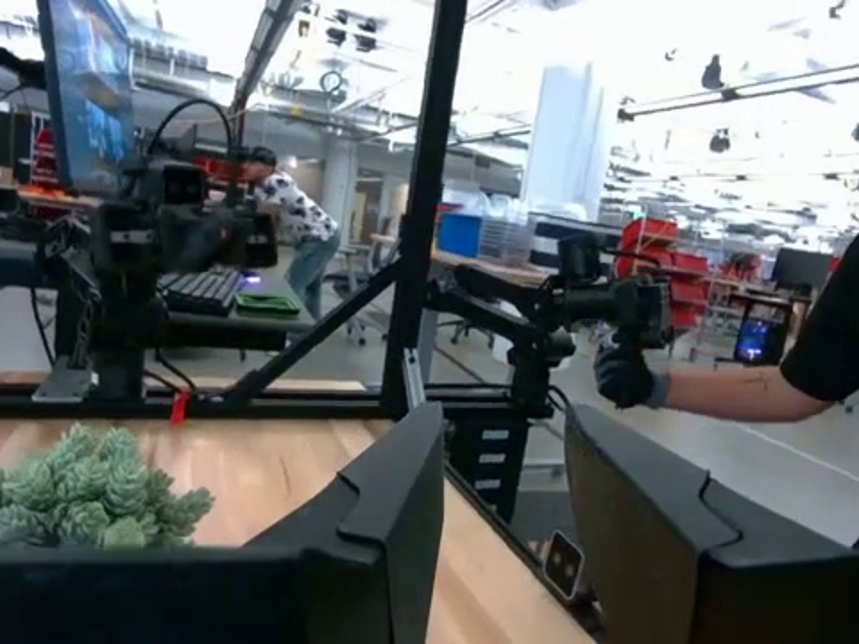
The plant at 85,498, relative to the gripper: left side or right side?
left
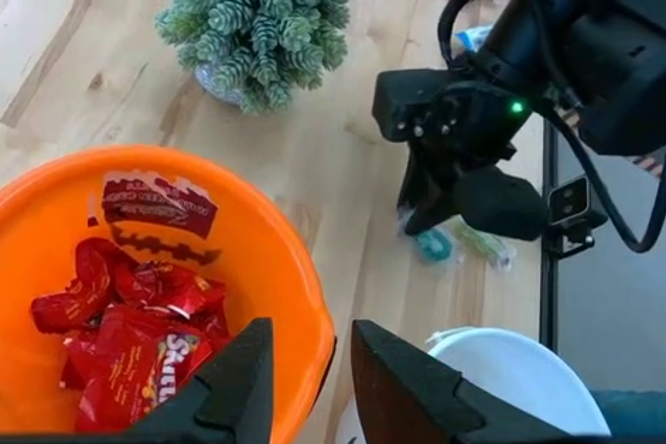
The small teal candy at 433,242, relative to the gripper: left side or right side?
right
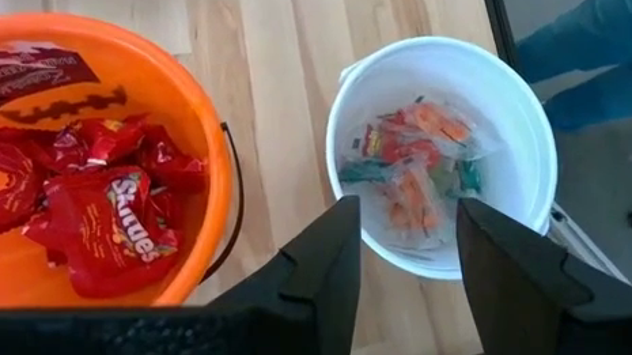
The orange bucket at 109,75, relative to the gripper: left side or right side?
left
